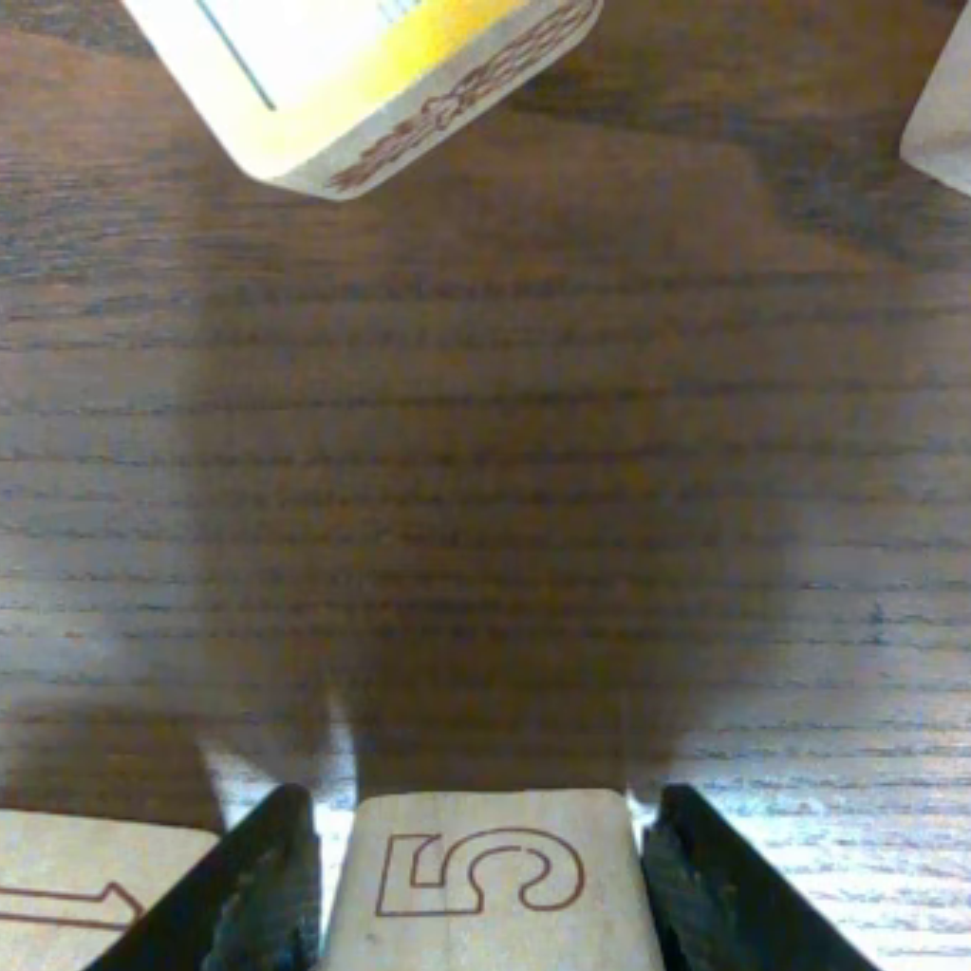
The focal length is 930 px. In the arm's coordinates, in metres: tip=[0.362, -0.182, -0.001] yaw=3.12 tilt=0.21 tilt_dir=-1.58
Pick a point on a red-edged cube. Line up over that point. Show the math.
Red-edged cube: pixel (482, 884)
Going straight down, the gripper lands at: (464, 841)
Error right in the image: about 0.002 m
Error up in the image: about 0.005 m, ignoring height (the point only appears below the landing spot because of the viewpoint)
Image right, in the arm's axes = (cos(yaw), sin(yaw)) = (cos(3.12), sin(3.12)) = (-1.000, 0.022)
Image up, in the arm's axes = (-sin(yaw), cos(yaw)) = (-0.022, -1.000)
Move = error right * image right + error up * image up = 0.002 * (-1.000, 0.022) + 0.005 * (-0.022, -1.000) = (-0.002, -0.005) m
Target = tip + move = (0.362, -0.182) + (-0.002, -0.005) = (0.360, -0.187) m
Length of the move = sqrt((-0.002)^2 + (-0.005)^2) = 0.005 m
Lined up already (within 0.02 m)? 0.005 < 0.02, so yes
